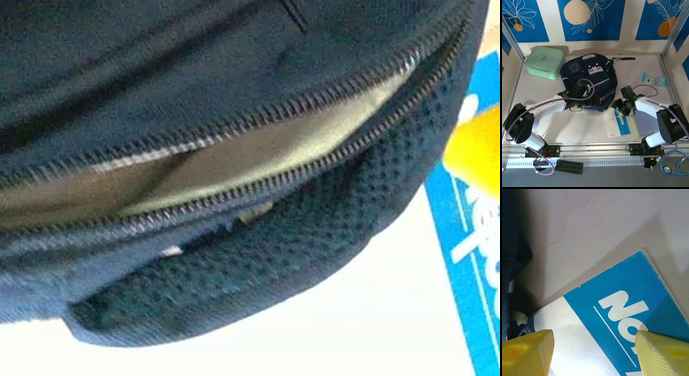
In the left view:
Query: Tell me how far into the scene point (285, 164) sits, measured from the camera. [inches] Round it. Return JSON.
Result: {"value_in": 5}
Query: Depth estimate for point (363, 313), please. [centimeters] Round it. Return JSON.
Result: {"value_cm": 23}
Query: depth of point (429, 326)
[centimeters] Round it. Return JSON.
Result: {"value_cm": 26}
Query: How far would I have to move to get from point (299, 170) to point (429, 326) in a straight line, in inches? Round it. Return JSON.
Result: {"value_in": 6}
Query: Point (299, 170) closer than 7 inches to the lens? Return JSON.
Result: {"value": true}
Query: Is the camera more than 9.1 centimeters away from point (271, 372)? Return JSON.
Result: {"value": true}
